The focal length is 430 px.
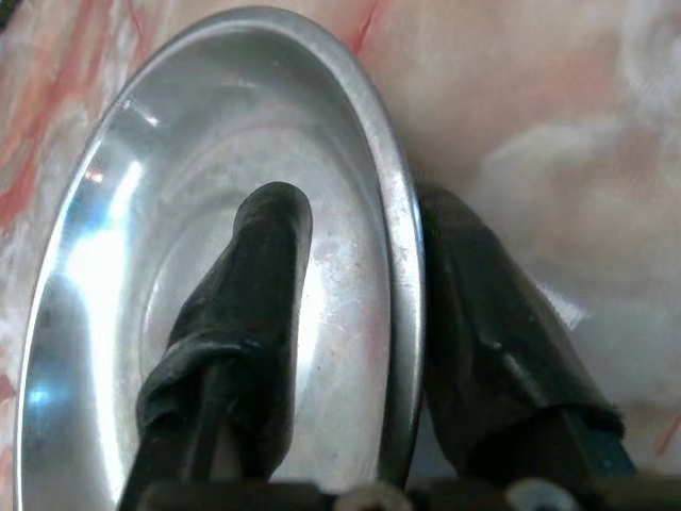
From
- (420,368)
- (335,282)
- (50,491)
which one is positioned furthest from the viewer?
(50,491)

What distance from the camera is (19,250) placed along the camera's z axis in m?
0.314

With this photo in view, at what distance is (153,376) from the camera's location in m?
0.065

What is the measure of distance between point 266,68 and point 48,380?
0.525 ft

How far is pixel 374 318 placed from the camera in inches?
4.59

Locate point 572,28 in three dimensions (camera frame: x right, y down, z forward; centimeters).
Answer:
(5.7, -5.4, 10.3)

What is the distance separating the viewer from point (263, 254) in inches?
2.65

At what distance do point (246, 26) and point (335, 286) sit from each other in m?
0.079

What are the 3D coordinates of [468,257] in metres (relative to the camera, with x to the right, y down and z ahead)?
(0.019, 0.001, 0.064)

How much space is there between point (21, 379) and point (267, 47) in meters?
0.168

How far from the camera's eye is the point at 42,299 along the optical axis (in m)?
0.187

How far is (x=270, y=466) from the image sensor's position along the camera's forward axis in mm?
67

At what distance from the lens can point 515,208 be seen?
10.4 cm

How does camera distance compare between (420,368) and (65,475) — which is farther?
(65,475)

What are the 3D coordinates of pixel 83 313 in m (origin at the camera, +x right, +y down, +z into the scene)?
(-0.116, 0.030, 0.191)

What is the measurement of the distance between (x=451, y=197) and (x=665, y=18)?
0.215 ft

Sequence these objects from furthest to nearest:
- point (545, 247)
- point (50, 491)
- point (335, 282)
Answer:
point (50, 491), point (335, 282), point (545, 247)

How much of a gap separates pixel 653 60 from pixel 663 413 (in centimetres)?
7.4

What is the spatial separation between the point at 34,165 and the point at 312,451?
332 mm

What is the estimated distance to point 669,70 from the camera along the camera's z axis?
9.1 centimetres

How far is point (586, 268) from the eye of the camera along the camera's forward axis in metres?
0.093

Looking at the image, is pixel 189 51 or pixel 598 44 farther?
pixel 189 51

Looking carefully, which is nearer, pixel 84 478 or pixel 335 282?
pixel 335 282
